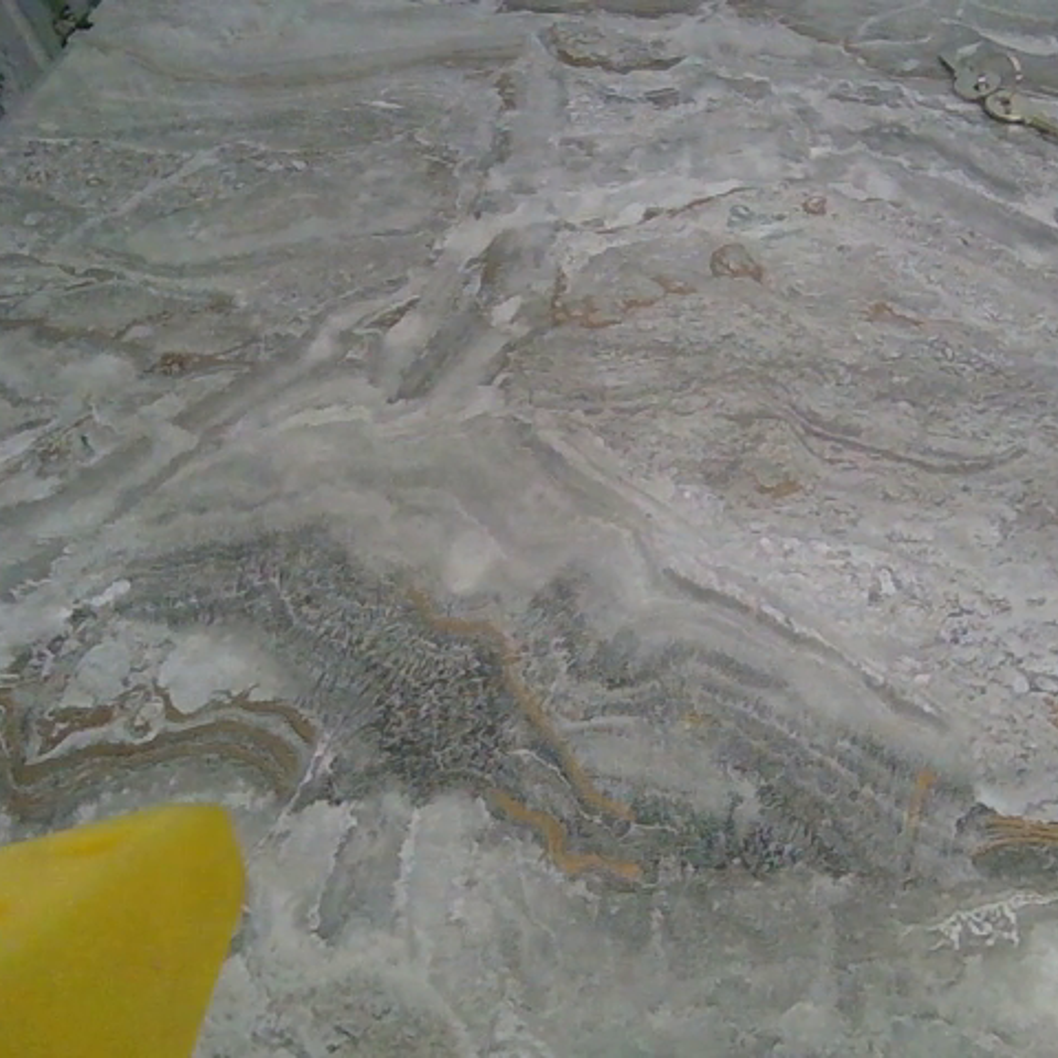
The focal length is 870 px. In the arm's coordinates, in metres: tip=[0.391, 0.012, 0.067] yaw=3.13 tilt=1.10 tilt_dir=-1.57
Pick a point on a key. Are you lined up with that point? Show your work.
Key: pixel (1001, 104)
Going straight down, the gripper lands at: (666, 957)
Error right in the image ≈ 0.107 m
Error up in the image ≈ 0.243 m
Image right, in the arm's axes = (cos(yaw), sin(yaw)) = (cos(3.13), sin(3.13)) = (-1.000, 0.012)
Image up, in the arm's axes = (-sin(yaw), cos(yaw)) = (-0.012, -1.000)
Move = error right × image right + error up × image up = 0.107 × (-1.000, 0.012) + 0.243 × (-0.012, -1.000) = (-0.110, -0.242) m
Target = tip + move = (0.391, 0.012) + (-0.110, -0.242) = (0.281, -0.230) m
Length of the move = √((-0.110)² + (-0.242)²) = 0.266 m
Lined up (within 0.02 m)? 0.266 ≥ 0.02, so no
